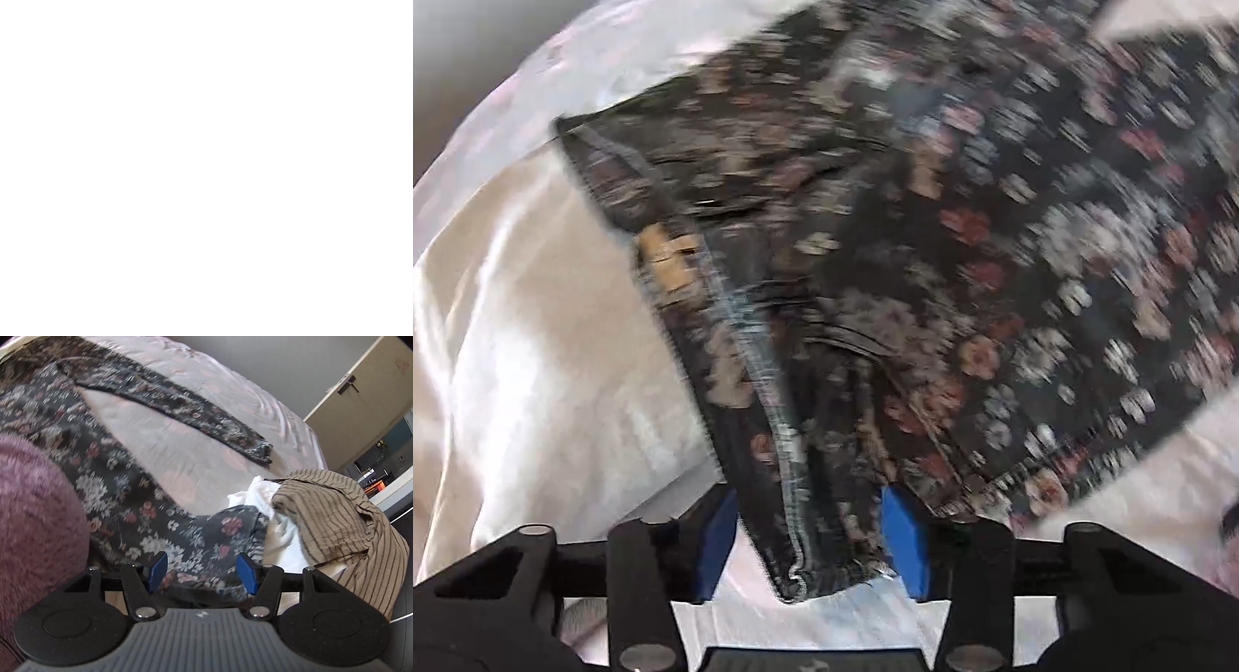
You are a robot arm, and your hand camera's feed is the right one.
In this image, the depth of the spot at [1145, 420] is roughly 9.2 in.
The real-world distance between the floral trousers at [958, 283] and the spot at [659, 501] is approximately 7.4 in.
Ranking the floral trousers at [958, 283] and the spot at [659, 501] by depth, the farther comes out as the floral trousers at [958, 283].
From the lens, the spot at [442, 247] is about 12.7 in away.
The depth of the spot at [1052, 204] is 11.8 in.
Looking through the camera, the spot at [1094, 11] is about 14.9 in away.
